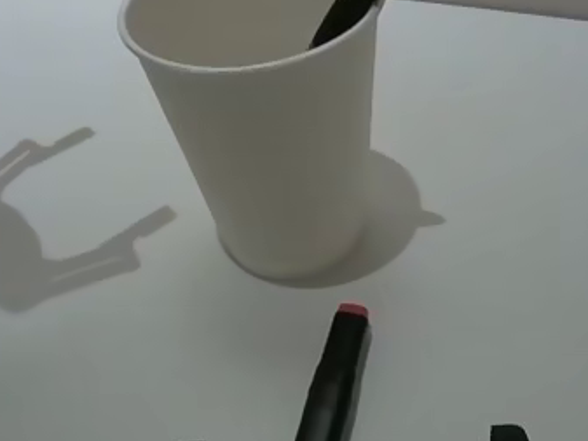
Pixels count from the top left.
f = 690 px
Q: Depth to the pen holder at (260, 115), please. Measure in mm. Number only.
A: 221
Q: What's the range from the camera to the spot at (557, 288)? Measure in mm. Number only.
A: 276
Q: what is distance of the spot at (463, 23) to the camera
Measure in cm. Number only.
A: 41.3
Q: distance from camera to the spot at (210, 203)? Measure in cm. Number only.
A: 28.0
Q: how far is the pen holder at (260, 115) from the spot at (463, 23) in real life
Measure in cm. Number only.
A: 23.8
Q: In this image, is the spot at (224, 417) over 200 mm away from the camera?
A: yes
